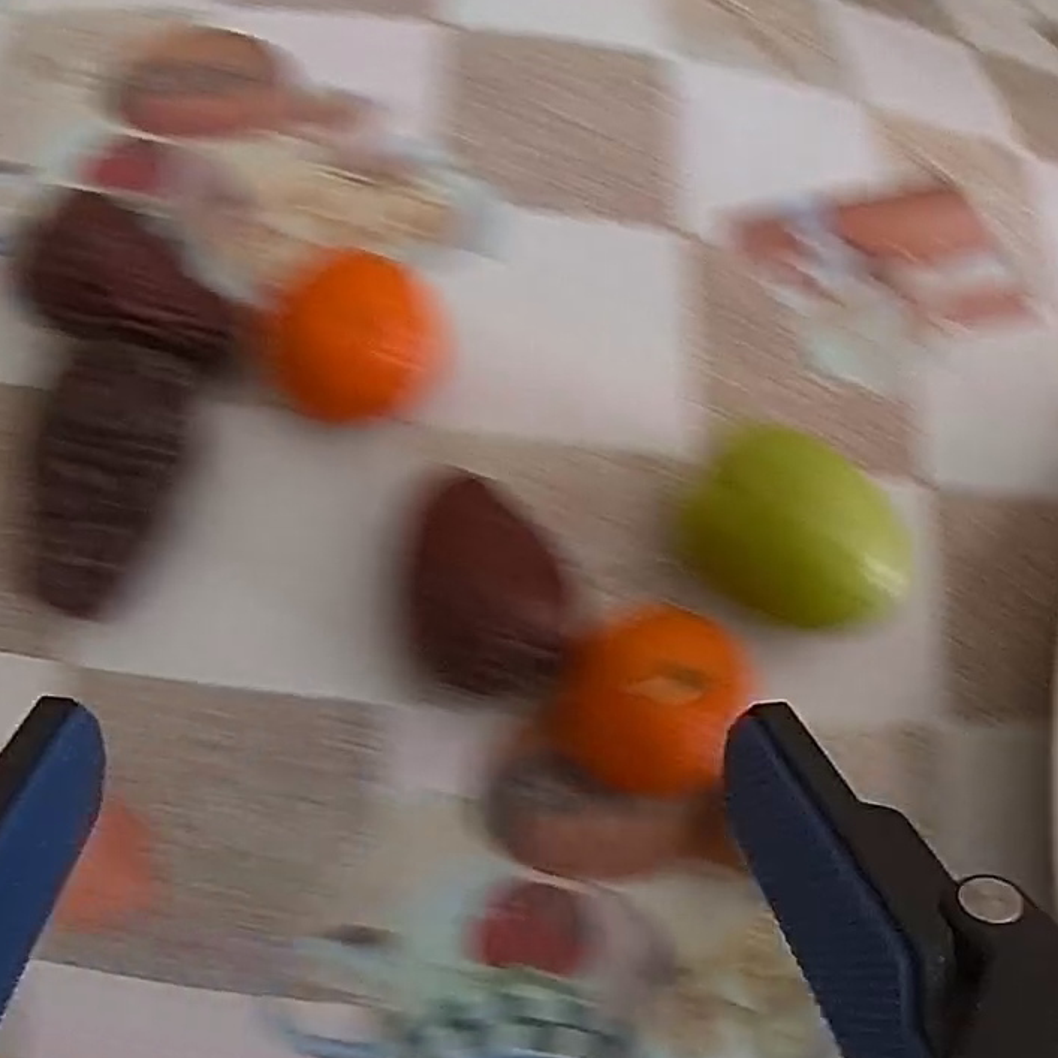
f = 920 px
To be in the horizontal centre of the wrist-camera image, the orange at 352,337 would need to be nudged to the right.
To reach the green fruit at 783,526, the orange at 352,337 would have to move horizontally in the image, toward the right.
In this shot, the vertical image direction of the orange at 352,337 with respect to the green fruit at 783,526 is up.
